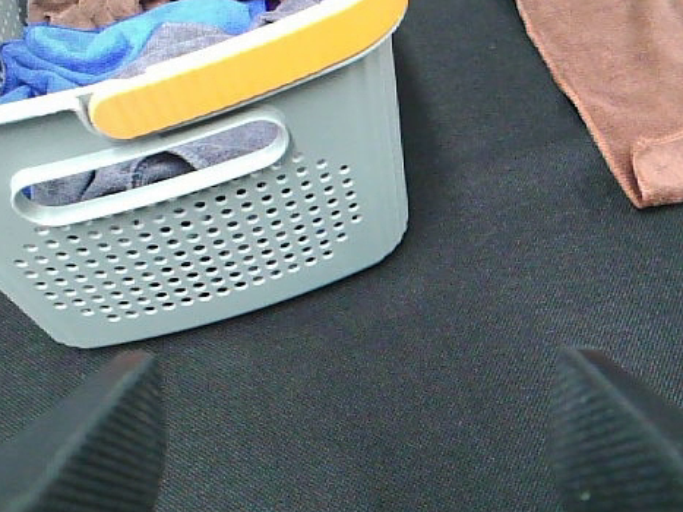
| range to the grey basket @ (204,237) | 367 millimeters |
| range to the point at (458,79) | 527 millimeters |
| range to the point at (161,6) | 523 millimeters |
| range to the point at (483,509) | 350 millimeters |
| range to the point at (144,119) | 288 millimeters |
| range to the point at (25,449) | 88 millimeters |
